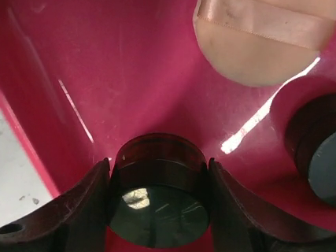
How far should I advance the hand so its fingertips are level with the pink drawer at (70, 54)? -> 4.0 cm
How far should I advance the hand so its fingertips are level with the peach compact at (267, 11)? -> 3.4 cm
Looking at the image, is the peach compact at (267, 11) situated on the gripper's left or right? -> right
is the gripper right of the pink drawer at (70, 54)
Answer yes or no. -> yes
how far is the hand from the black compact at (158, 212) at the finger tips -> 2.9 cm
